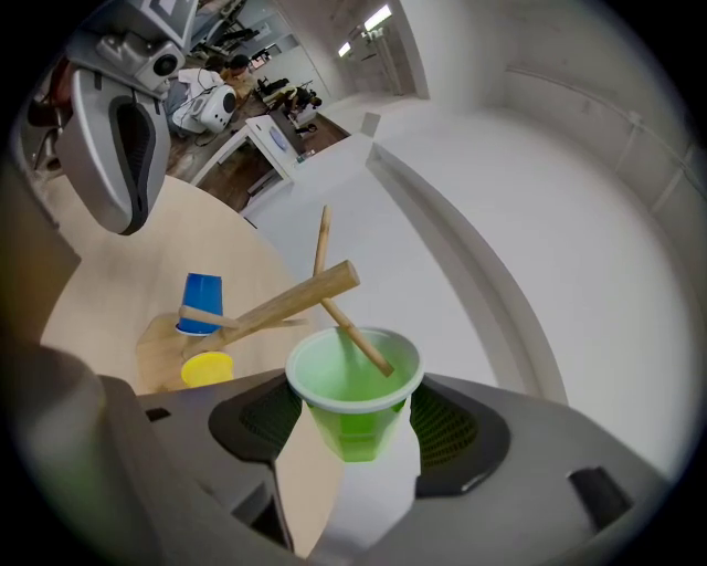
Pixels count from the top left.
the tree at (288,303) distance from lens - 123 millimeters.
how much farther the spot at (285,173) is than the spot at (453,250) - 400 millimeters.
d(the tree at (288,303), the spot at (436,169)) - 1006 millimeters.
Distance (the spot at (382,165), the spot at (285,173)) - 778 millimeters.
